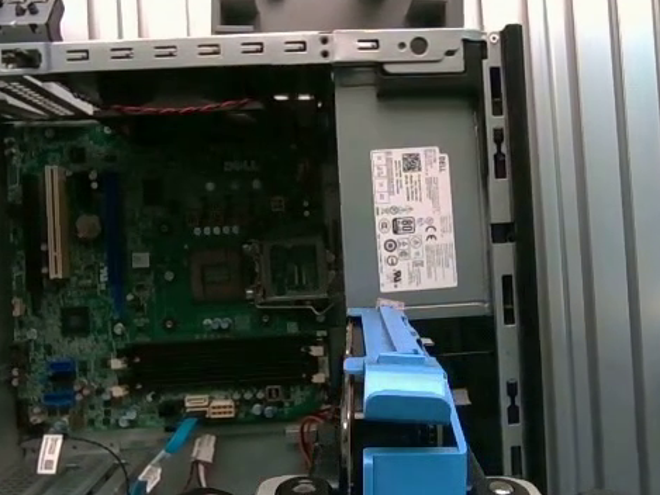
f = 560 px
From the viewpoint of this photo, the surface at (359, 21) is 18 inches away.
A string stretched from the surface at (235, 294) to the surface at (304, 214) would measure 3 inches.
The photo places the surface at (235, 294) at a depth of 17 inches.
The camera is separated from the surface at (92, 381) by 17 inches.
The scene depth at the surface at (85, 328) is 17 inches.
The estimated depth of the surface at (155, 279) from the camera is 17 inches.
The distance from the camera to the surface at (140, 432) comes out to 17 inches.
